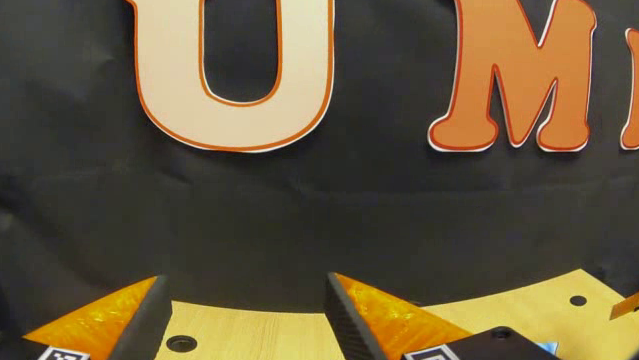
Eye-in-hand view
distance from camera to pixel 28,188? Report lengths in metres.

0.385 metres

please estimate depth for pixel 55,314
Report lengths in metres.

0.432 metres

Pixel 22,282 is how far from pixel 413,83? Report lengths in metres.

0.787 metres

